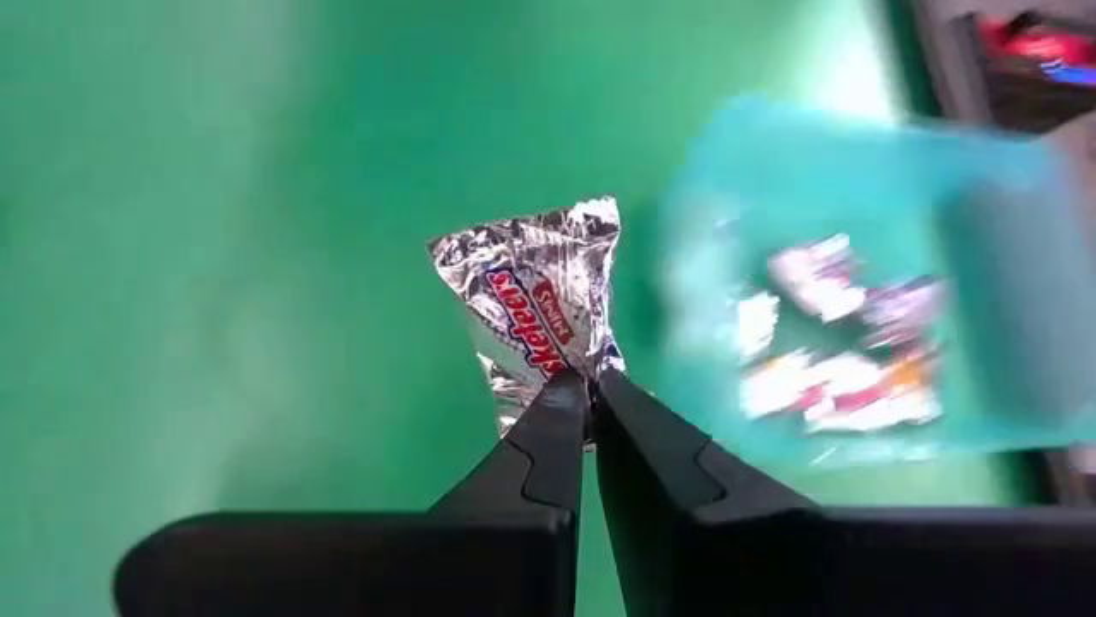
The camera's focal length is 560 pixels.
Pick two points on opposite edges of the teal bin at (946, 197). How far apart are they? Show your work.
True size ≈ 14.6 cm
Edge pixels: (875, 125), (875, 461)
Size in the image = 461 - 125 = 336 px
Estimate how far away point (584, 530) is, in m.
0.20
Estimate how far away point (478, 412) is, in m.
0.20
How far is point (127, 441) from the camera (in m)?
0.17
